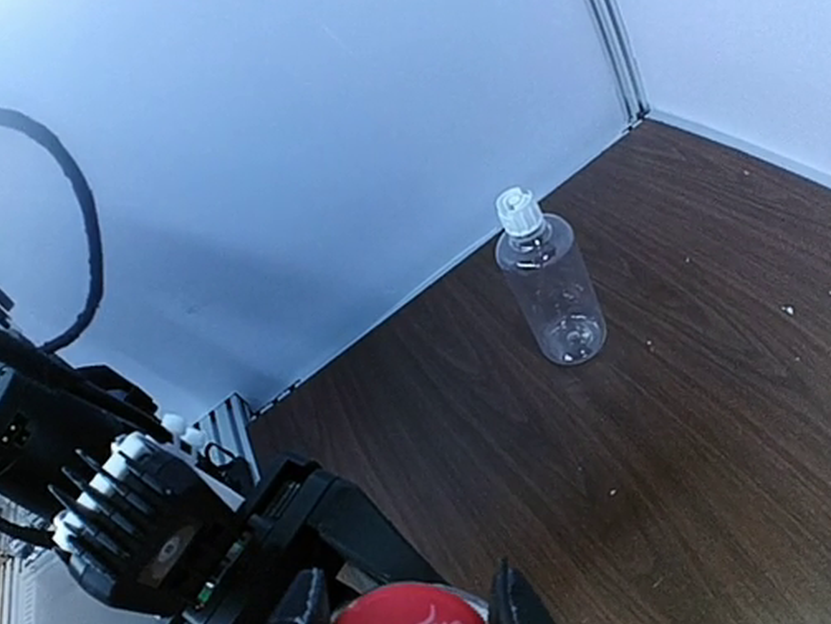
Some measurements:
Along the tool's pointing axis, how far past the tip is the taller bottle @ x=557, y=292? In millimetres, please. 358 millimetres
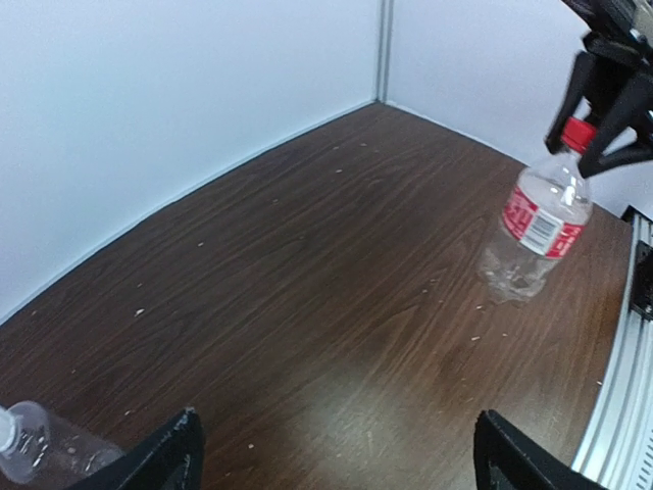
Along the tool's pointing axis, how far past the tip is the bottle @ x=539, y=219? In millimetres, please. 134 millimetres
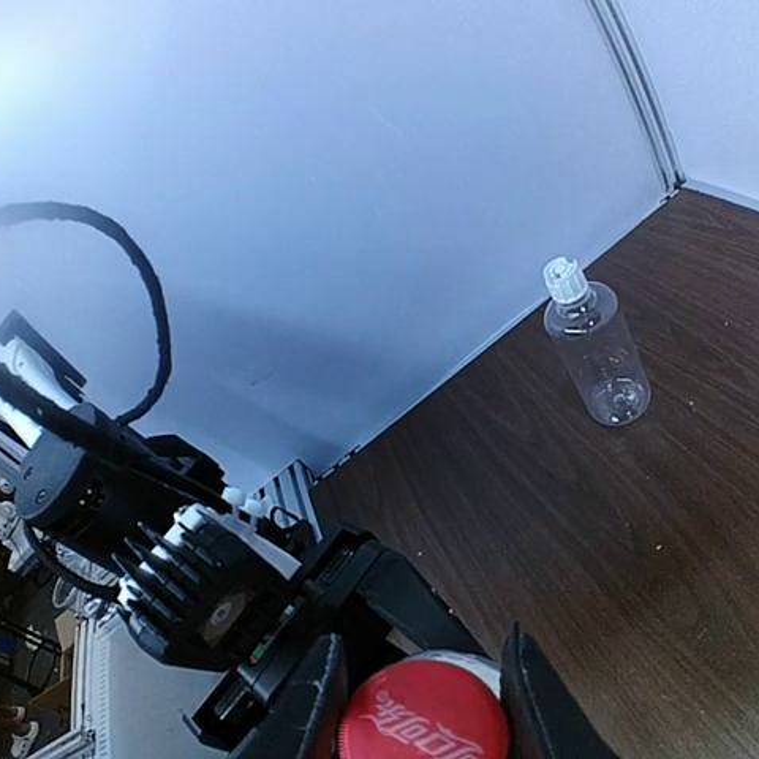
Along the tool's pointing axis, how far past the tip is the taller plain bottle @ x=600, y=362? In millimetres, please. 357 millimetres
